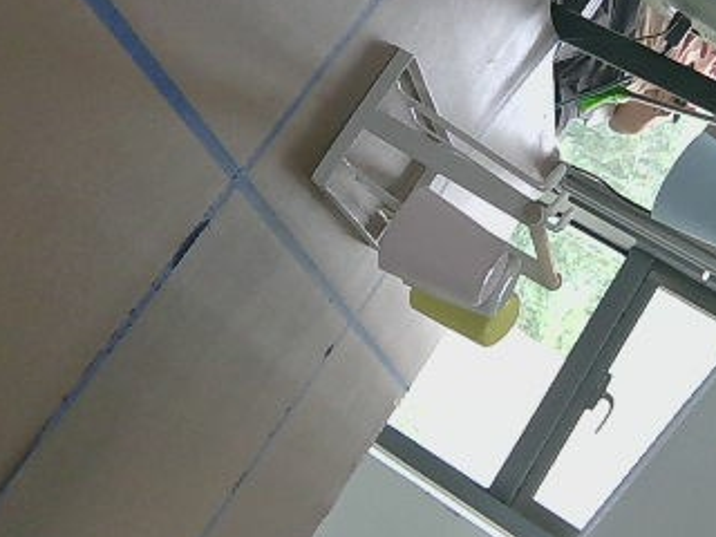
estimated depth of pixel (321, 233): 90.6 centimeters
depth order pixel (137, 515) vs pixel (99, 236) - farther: Pixel (137, 515)
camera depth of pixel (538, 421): 282.3 centimeters
